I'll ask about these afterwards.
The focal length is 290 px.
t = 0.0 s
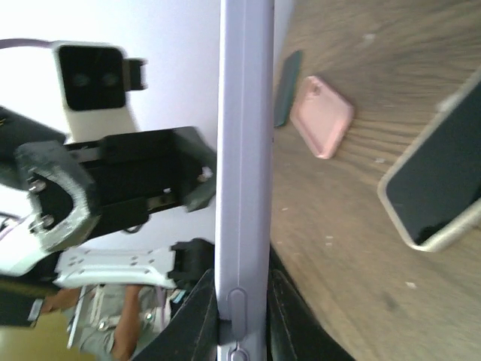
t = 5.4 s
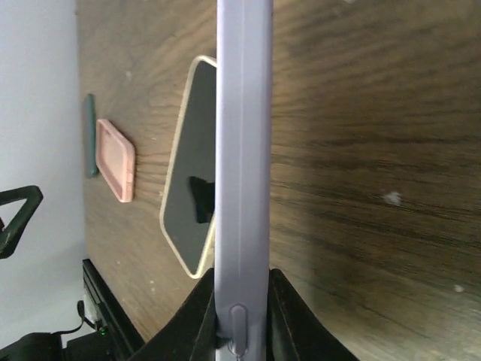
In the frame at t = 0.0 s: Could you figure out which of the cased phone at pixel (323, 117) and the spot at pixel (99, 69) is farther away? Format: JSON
{"value": "cased phone at pixel (323, 117)"}
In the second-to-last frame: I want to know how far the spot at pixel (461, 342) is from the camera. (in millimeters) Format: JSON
{"value_mm": 190}
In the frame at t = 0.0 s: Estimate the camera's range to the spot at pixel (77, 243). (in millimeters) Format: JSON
{"value_mm": 174}
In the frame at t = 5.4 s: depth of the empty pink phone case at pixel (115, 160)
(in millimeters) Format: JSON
{"value_mm": 411}
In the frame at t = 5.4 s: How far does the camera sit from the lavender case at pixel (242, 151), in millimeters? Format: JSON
{"value_mm": 67}
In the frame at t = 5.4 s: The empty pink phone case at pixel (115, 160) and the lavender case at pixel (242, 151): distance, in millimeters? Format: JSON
{"value_mm": 386}
